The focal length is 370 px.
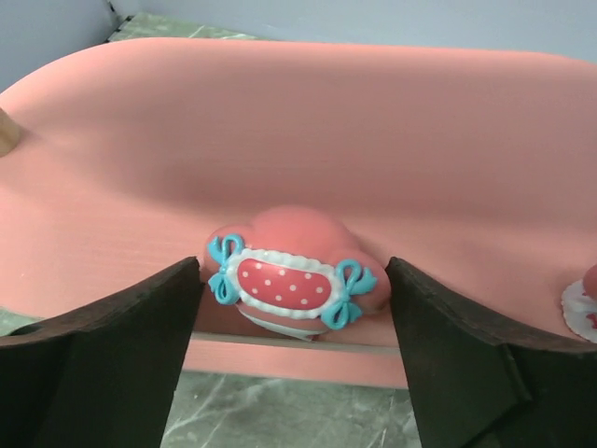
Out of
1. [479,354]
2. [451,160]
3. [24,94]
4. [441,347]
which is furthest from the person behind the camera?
[24,94]

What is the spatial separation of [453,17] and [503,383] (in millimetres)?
472

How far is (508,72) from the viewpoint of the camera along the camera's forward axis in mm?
212

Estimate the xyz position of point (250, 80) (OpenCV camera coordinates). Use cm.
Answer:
(-3.2, -8.1, 21.0)

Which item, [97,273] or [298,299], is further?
[97,273]

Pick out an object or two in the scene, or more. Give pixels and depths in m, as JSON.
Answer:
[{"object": "pink-white toy", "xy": [289, 266], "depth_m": 0.106}]

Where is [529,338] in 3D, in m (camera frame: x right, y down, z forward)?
(0.043, 0.022, 0.069)

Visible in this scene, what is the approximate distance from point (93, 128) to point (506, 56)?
0.788 ft

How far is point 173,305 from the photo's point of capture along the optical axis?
0.122 m

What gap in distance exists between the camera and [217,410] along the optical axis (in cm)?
30.3

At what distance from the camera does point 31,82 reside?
0.206 meters

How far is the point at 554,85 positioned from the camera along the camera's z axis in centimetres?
20.6

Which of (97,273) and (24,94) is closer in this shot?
(97,273)

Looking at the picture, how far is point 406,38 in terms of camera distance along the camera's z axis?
0.472 meters

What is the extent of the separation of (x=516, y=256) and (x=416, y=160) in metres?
0.063

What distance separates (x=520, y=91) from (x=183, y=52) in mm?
199

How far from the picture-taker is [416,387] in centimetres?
11.1

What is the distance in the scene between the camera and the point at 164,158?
18.3cm
